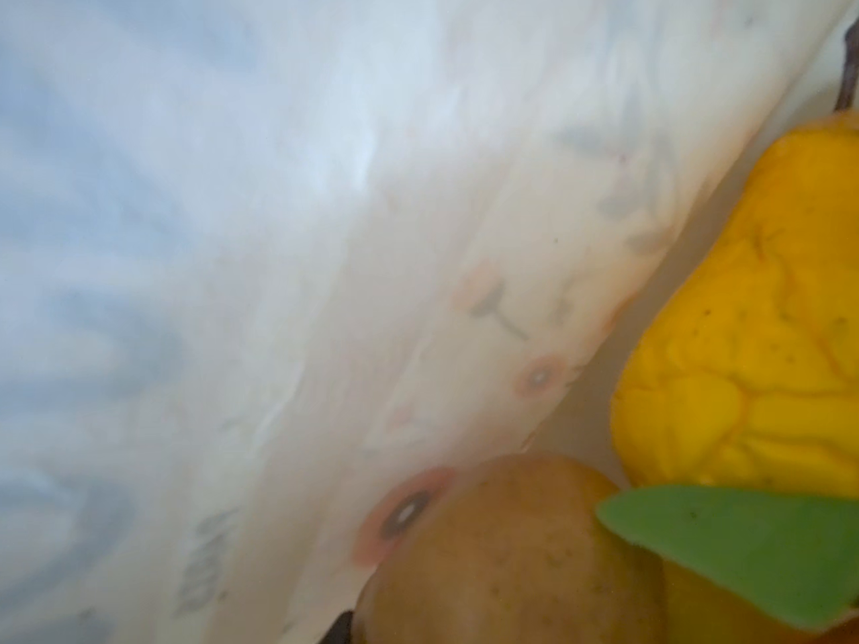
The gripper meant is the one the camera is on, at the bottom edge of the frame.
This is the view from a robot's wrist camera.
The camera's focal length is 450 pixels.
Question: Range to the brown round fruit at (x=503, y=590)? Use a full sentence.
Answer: In this image, the depth of the brown round fruit at (x=503, y=590) is roughly 6.7 centimeters.

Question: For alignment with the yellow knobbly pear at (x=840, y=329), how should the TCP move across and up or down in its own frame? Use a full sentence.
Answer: Depth aside, aligning with the yellow knobbly pear at (x=840, y=329) needs a move of 5.4 centimeters right and 6.4 centimeters up.

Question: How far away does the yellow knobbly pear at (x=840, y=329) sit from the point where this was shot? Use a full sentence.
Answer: Looking through the camera, the yellow knobbly pear at (x=840, y=329) is about 6.7 centimeters away.

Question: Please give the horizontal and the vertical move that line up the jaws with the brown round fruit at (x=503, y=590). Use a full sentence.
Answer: To face the brown round fruit at (x=503, y=590) head-on, the hand should translate 0.4 centimeters right and 3.1 centimeters up.

